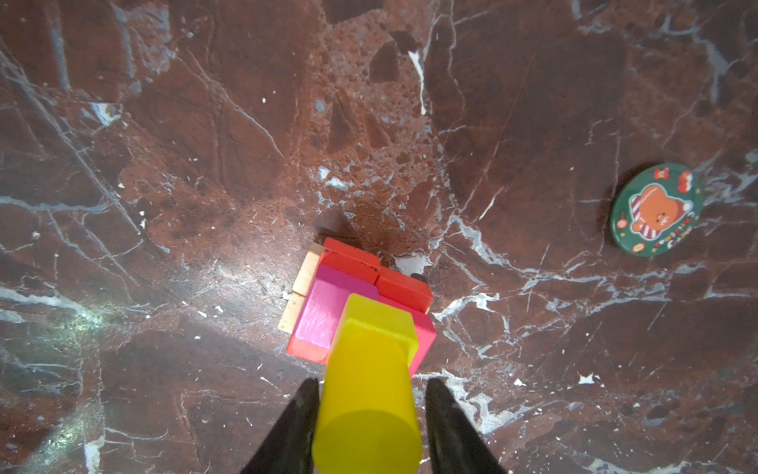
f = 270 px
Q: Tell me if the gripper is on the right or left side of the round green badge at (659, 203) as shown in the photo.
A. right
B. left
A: B.
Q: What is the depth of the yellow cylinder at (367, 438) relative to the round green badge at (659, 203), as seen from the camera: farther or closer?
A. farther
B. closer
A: B.
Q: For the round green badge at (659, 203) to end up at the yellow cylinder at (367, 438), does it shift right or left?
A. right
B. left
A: B.
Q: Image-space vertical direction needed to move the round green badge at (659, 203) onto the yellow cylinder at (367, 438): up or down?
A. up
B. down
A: B.
